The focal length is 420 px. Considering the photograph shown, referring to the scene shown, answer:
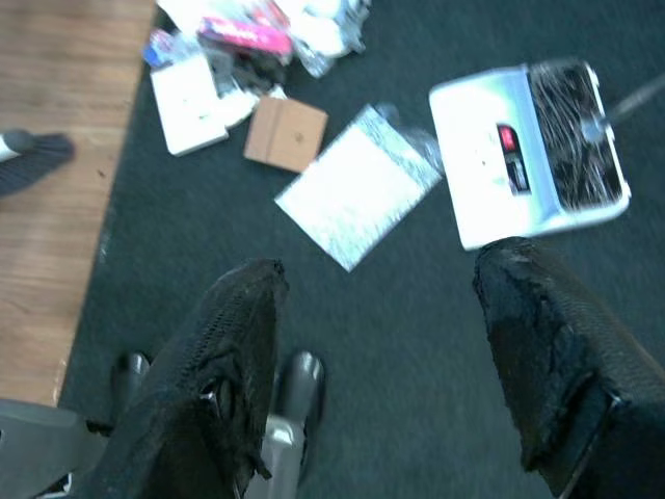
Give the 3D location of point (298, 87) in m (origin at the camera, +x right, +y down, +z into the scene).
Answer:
(-0.055, -0.263, 0.711)

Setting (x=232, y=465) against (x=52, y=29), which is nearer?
(x=232, y=465)

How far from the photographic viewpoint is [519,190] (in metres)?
0.65

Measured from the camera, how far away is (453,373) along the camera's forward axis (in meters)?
0.66

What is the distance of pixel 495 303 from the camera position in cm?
8.5

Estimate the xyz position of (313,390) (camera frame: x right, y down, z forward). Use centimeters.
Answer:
(-2.9, 23.1, 66.3)

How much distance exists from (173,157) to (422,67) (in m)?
0.47

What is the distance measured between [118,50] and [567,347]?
3.164ft

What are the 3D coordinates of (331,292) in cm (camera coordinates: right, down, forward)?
(0.1, 8.0, 68.9)

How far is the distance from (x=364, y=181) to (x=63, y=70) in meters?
0.65

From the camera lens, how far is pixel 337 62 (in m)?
0.71

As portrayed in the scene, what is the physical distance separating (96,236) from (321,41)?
52.6 centimetres

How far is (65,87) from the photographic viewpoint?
819mm

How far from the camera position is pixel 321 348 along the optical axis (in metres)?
0.67

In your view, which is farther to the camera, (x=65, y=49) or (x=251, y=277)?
(x=65, y=49)

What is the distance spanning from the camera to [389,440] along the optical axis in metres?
0.65

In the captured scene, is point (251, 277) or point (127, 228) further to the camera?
point (127, 228)

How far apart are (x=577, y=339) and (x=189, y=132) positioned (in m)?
0.73

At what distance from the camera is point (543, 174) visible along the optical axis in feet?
2.07

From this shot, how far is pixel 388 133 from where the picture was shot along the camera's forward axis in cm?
70.1

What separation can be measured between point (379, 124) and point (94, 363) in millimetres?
635
